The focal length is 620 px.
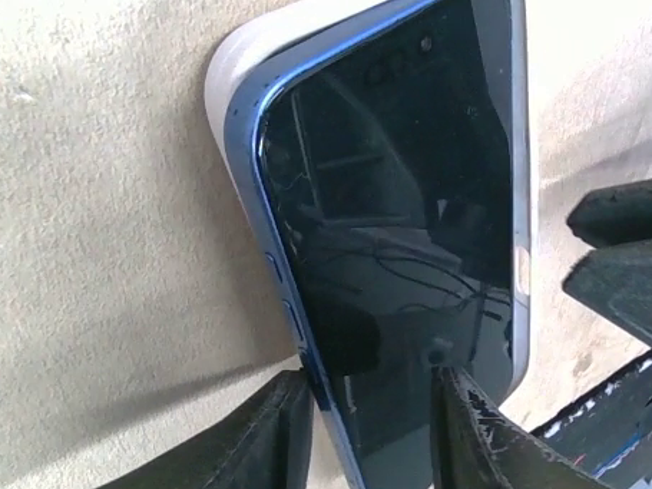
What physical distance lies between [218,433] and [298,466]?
0.091ft

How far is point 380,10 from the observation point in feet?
0.37

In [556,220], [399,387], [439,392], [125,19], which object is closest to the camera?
[125,19]

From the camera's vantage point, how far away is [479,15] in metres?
0.12

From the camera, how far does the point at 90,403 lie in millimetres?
134

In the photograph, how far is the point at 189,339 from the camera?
0.14 m

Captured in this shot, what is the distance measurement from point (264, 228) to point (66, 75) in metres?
0.04

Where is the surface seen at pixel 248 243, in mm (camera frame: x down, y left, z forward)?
(0, 16, 137)

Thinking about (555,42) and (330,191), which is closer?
(330,191)

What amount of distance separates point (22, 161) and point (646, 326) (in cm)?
13.6

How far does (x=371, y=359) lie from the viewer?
146 millimetres

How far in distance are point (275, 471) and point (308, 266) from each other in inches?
1.59

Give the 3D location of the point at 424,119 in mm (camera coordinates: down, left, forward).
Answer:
(-25, -20, 123)

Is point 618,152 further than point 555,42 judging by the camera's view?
Yes

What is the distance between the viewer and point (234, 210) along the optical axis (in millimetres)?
131

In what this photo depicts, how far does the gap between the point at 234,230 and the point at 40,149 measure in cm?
3.9

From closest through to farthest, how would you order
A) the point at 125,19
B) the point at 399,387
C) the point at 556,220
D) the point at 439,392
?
the point at 125,19 < the point at 439,392 < the point at 399,387 < the point at 556,220

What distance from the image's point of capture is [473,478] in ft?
0.25

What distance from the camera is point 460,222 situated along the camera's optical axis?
14.3 centimetres

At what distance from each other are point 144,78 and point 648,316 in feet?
0.40

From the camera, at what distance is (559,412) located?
0.27 meters

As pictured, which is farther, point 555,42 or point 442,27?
point 555,42

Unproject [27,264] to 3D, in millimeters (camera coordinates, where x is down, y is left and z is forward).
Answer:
(4, 51, 115)
